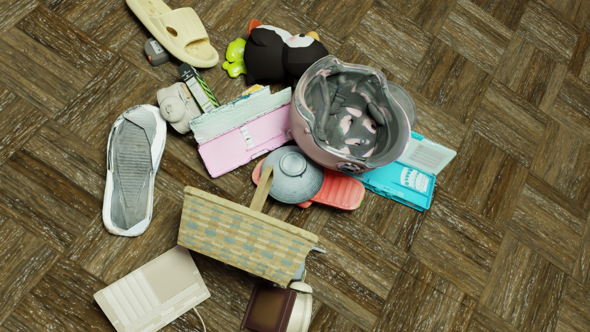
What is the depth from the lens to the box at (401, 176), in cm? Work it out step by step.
Opposite edges: (349, 174), (423, 210)
Actual size across the line of sight ≈ 19.5 cm
Size in pixels = sqrt((423 - 349)^2 + (210 - 174)^2) = 82 px
Focal length ≈ 420 px
Distance from the camera = focal length * actual size / size in pixels = 420 * 19.5 / 82 = 99.9 cm
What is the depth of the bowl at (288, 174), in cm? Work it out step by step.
Opposite edges: (259, 173), (323, 173)
Actual size across the line of sight ≈ 13.4 cm
Size in pixels = 323 - 259 = 64 px
Distance from the camera = focal length * actual size / size in pixels = 420 * 13.4 / 64 = 87.9 cm
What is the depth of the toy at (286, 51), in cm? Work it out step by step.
Opposite edges: (243, 52), (328, 52)
Actual size across the line of sight ≈ 18.9 cm
Size in pixels = 328 - 243 = 85 px
Distance from the camera = focal length * actual size / size in pixels = 420 * 18.9 / 85 = 93.4 cm
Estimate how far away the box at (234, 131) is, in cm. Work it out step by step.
Opposite edges: (194, 137), (291, 91)
Actual size across the line of sight ≈ 22.7 cm
Size in pixels = sqrt((291 - 194)^2 + (137 - 91)^2) = 107 px
Distance from the camera = focal length * actual size / size in pixels = 420 * 22.7 / 107 = 89.1 cm
